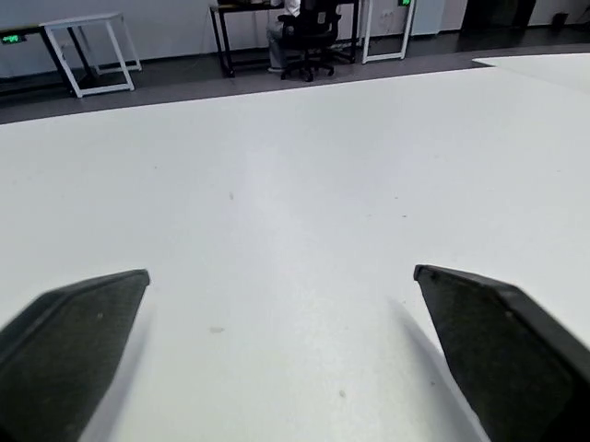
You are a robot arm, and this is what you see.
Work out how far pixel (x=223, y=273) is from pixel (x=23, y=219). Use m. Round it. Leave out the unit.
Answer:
0.14
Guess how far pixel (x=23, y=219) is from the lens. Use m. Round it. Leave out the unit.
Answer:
0.17
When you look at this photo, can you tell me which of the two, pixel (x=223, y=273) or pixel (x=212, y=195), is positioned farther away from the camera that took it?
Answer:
pixel (x=212, y=195)
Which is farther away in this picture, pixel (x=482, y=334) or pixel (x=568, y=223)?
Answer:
pixel (x=568, y=223)
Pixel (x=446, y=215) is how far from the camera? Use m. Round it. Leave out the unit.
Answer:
0.15
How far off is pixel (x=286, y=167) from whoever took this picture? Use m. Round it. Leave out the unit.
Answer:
0.19
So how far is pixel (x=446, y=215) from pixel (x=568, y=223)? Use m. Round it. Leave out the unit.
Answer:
0.06
